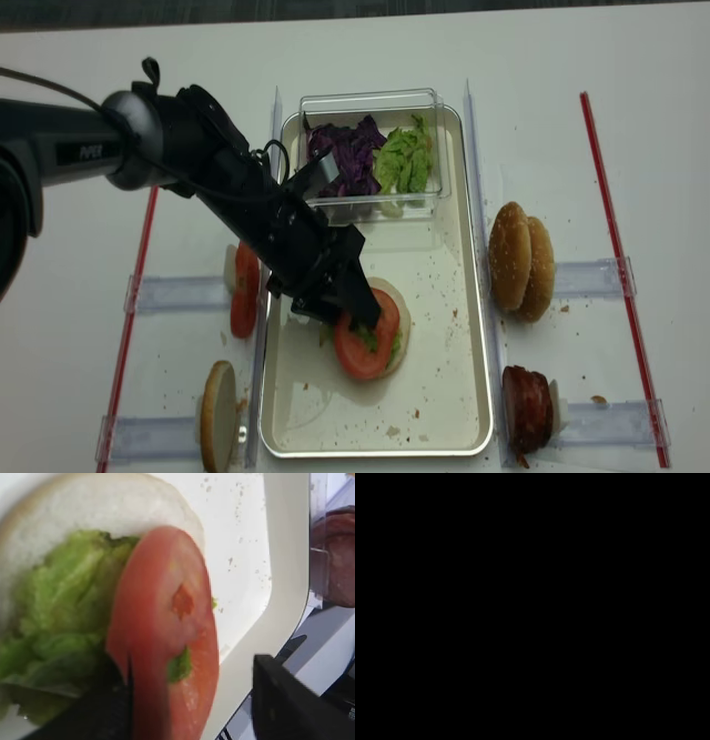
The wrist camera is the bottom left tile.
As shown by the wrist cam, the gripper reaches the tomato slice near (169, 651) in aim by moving up.
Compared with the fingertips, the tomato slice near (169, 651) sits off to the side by 9 millimetres left.
